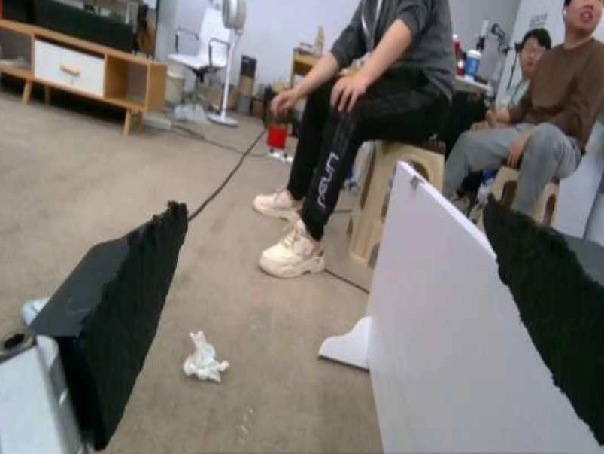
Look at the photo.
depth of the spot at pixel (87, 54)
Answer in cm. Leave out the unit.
237.3
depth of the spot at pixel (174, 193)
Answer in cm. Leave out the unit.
175.3
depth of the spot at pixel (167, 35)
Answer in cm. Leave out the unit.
530.5
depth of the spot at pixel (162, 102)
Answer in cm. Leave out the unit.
268.3
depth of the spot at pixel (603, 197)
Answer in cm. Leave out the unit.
328.6
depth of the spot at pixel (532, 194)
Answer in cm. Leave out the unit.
199.2
